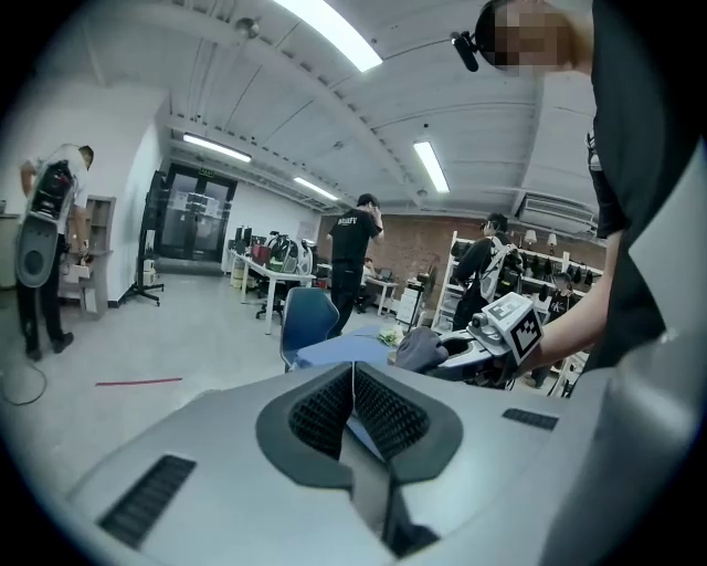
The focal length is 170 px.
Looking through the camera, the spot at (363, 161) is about 284.1 cm away.
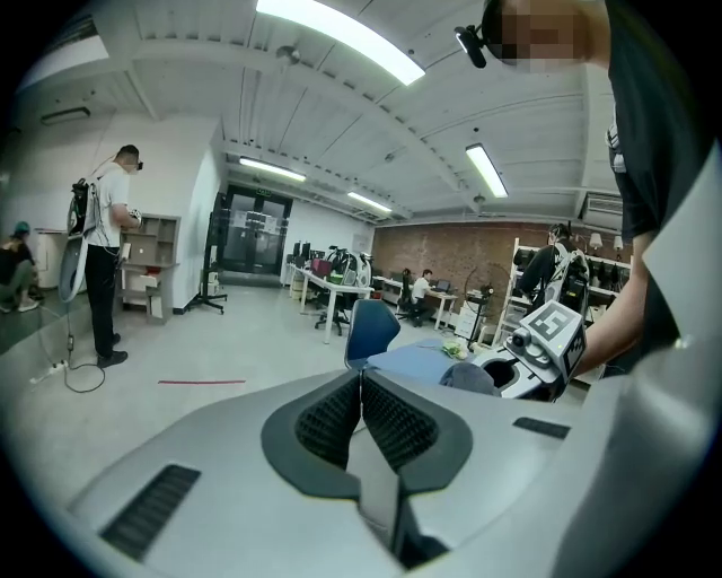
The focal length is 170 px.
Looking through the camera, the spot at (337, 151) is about 258.2 cm away.
